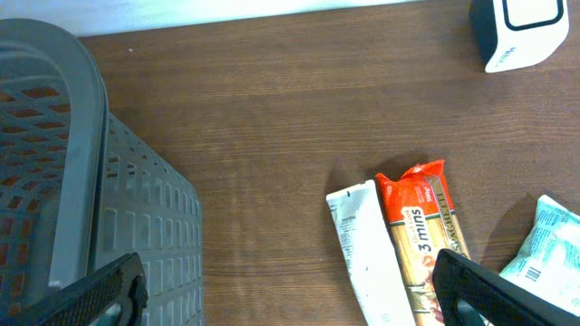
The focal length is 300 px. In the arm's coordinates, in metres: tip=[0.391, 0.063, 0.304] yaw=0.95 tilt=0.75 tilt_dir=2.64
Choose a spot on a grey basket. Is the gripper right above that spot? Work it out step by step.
Grey basket: pixel (100, 203)
Where the gripper would land: (314, 255)
Offset right in the image ≈ -0.102 m
Offset up in the image ≈ 0.027 m
Image right, in the arm's axes = (cos(yaw), sin(yaw)) = (cos(0.95), sin(0.95)) = (0.582, 0.813)
Image up, in the arm's axes = (-sin(yaw), cos(yaw)) = (-0.813, 0.582)
Move = offset right × image right + offset up × image up = -0.102 × (0.582, 0.813) + 0.027 × (-0.813, 0.582) = (-0.081, -0.067) m
Target = tip + move = (0.391, 0.063) + (-0.081, -0.067) = (0.310, -0.004) m
Length of the move = √((-0.081)² + (-0.067)²) = 0.105 m
Lined up (within 0.02 m)? 0.105 ≥ 0.02, so no
